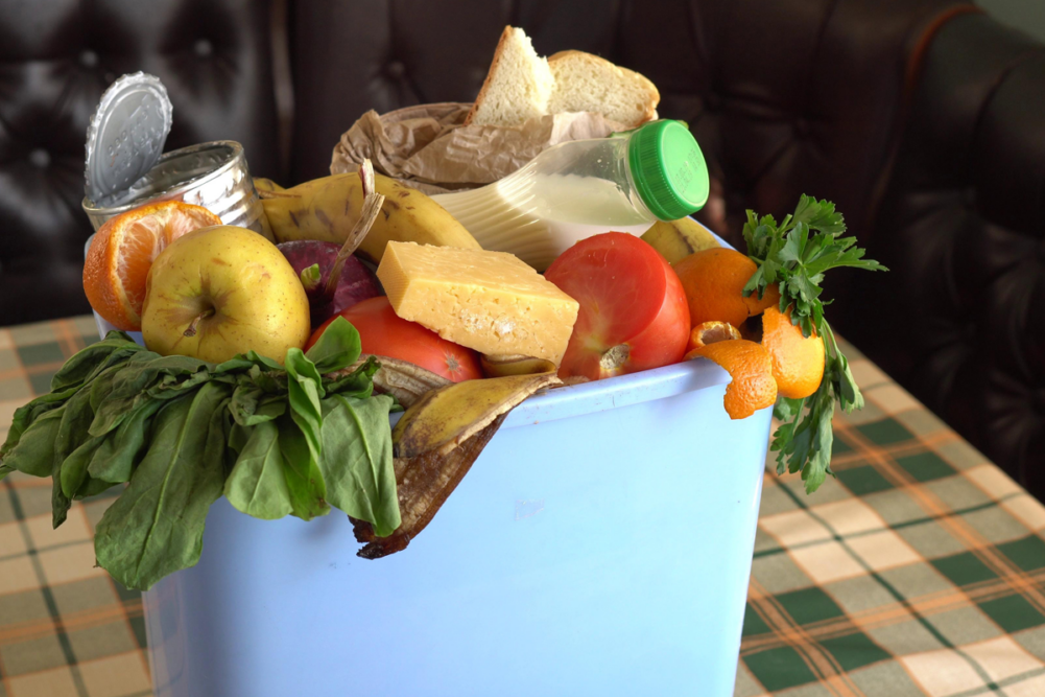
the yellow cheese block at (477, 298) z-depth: 0.55 metres
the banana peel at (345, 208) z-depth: 0.65 metres
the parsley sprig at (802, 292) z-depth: 0.58 metres
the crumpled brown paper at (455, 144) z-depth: 0.74 metres
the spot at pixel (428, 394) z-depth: 0.53 metres
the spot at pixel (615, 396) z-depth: 0.54 metres
